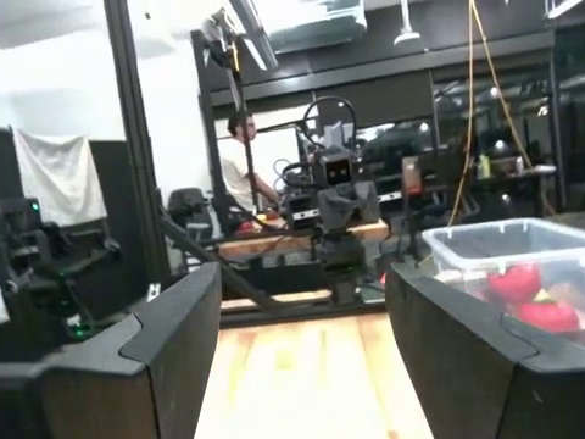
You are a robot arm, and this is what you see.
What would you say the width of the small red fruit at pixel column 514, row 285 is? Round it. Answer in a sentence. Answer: Width-wise, the small red fruit at pixel column 514, row 285 comes in at 6 cm.
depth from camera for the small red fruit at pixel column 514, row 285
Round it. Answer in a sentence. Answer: Looking through the camera, the small red fruit at pixel column 514, row 285 is about 47 cm away.
